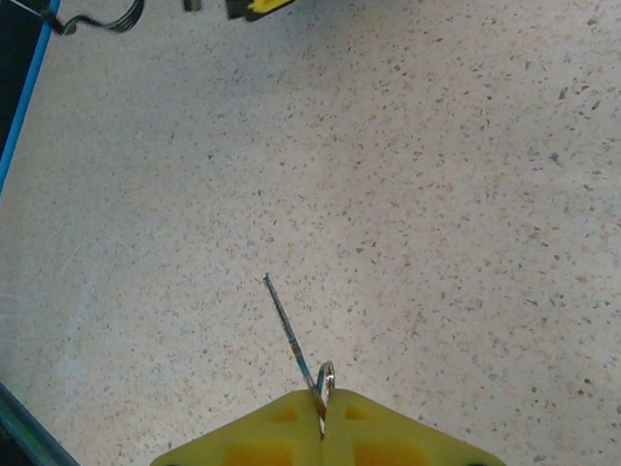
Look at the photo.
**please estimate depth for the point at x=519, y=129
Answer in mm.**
about 225 mm

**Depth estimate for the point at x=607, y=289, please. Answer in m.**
about 0.187 m

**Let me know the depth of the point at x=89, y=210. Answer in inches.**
about 19.0 in

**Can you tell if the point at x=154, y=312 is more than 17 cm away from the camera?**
yes

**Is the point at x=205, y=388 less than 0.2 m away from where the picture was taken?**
no

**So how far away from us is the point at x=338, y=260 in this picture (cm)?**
about 27.3 cm

